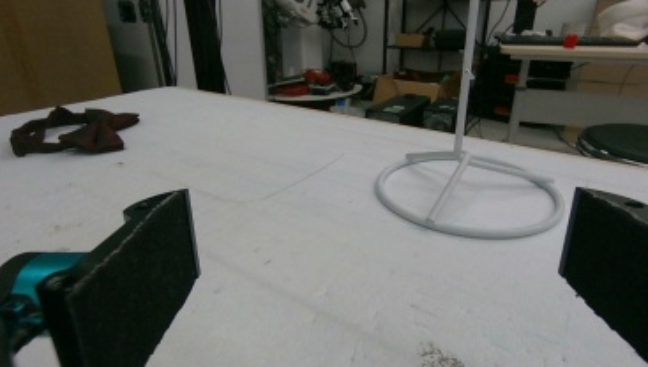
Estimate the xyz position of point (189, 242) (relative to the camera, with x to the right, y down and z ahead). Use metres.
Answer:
(-0.032, 0.014, 0.092)

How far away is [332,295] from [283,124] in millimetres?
311

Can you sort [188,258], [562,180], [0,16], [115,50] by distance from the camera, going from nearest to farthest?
[188,258], [562,180], [0,16], [115,50]

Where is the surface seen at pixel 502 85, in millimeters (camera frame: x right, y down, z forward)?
(1245, -683, 2633)

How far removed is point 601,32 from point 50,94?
2.280 m

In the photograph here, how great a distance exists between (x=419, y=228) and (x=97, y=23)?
2.043 m

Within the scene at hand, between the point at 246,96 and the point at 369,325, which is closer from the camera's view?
the point at 369,325

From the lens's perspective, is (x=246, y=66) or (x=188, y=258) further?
(x=246, y=66)

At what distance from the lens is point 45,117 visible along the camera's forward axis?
0.523m

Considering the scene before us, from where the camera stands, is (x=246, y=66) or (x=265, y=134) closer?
(x=265, y=134)

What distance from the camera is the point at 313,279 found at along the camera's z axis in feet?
0.674

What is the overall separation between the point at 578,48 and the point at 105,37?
195.6 centimetres

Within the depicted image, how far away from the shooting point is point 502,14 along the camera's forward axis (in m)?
2.715

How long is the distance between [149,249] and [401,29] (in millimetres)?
3589

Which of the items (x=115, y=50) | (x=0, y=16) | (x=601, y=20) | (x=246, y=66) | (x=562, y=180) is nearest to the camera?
(x=562, y=180)

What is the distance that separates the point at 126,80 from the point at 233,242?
248.1 cm

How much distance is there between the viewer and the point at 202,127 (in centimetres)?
46.3

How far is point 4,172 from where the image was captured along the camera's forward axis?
35.1 centimetres

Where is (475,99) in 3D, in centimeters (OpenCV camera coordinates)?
(107.9, -59.5, 269.0)

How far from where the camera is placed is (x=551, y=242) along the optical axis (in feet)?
0.753

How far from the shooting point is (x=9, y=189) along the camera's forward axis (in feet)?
1.041

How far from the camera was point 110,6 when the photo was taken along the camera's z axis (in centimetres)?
217.8

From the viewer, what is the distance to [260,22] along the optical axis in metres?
2.569
